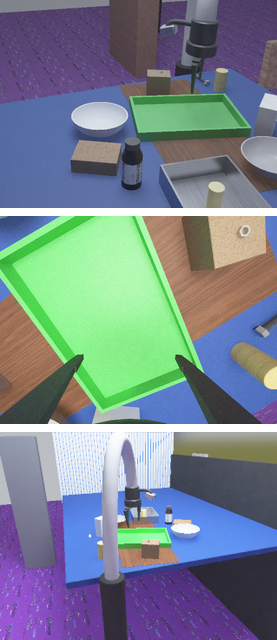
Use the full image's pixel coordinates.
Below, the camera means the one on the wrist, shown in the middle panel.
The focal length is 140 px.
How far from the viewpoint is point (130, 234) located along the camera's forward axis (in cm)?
19.3

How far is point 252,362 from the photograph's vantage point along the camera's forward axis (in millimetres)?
215

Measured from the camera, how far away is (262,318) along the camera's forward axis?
0.24 metres

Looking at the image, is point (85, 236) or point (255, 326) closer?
point (85, 236)

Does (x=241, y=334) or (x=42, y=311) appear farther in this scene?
(x=241, y=334)

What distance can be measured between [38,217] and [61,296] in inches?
4.26

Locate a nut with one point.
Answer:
(246,231)

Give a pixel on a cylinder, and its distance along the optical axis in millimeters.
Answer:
[261, 365], 203 millimeters

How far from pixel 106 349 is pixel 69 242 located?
0.17 m

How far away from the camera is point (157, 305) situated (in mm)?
226

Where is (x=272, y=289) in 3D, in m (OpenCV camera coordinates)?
(0.215, -0.049, 0.227)

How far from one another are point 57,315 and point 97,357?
99mm

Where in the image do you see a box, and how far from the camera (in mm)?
(220, 235), 141 mm

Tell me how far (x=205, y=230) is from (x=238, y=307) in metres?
0.15

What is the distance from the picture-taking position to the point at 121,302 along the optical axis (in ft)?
0.73

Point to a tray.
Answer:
[101, 301]

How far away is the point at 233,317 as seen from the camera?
0.24 m

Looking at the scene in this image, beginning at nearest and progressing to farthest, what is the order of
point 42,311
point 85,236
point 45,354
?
1. point 85,236
2. point 42,311
3. point 45,354

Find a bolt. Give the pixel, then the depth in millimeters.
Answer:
(271, 323), 233 millimeters

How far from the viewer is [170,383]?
24.3cm

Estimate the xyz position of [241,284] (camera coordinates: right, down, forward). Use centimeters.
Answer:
(16.4, -5.6, 22.3)

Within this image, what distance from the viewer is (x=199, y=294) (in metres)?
0.23
